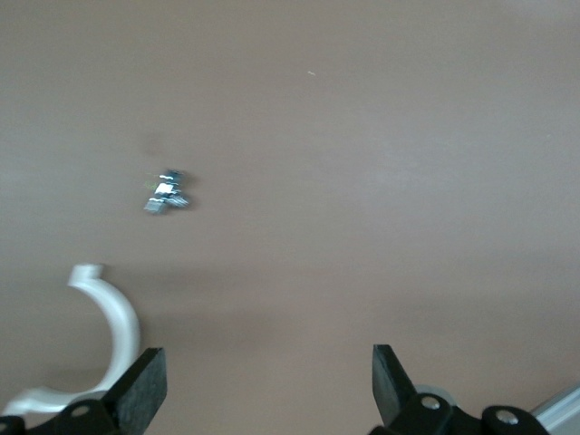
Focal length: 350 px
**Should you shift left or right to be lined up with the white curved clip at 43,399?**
left

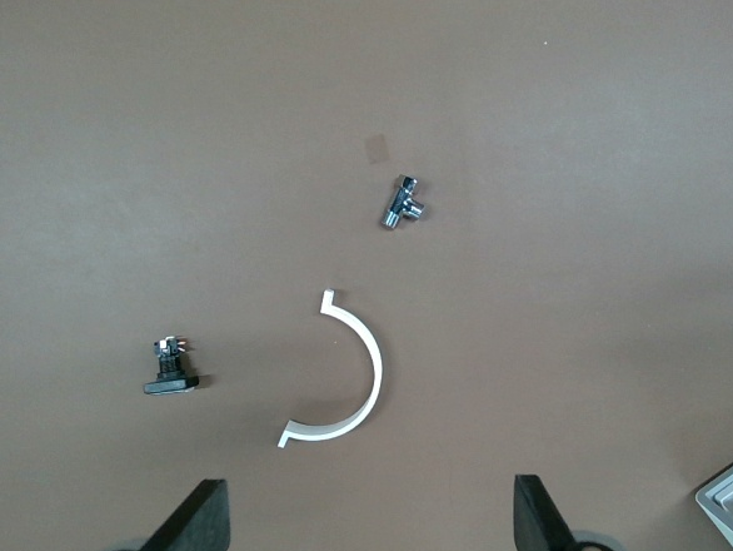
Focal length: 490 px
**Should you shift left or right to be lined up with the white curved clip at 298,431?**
left

